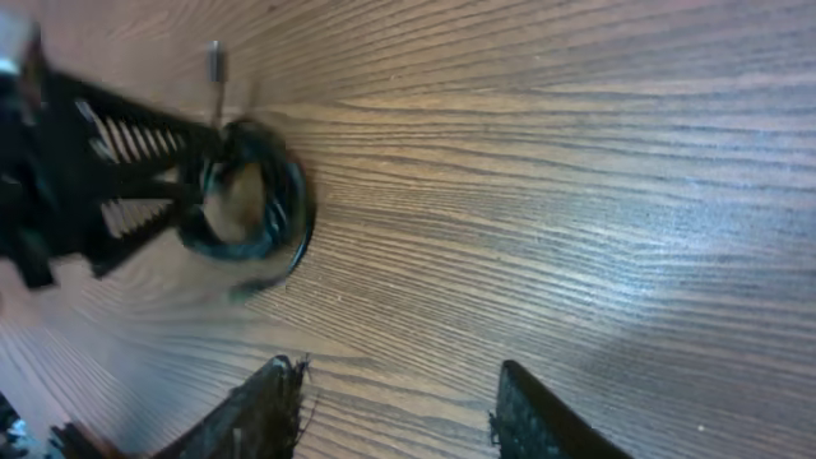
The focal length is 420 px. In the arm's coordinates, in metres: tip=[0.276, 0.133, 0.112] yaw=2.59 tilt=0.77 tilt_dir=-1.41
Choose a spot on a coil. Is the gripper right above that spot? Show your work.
Coil: pixel (260, 203)
Going straight down, the gripper lands at: (542, 327)
Gap right in the picture ≈ -0.213 m
Gap up in the picture ≈ 0.080 m
Picture right, in the arm's axes = (cos(yaw), sin(yaw)) = (cos(2.59), sin(2.59)) = (-0.852, 0.524)
Picture up, in the arm's axes = (-sin(yaw), cos(yaw)) = (-0.524, -0.852)
Move = gap right · picture right + gap up · picture up = -0.213 · (-0.852, 0.524) + 0.080 · (-0.524, -0.852) = (0.140, -0.180) m
New position = tip + move = (0.276, 0.133) + (0.140, -0.180) = (0.416, -0.047) m
Distance to move = √(0.140² + (-0.180)²) = 0.228 m
Lined up (within 0.02 m)? 0.228 ≥ 0.02, so no
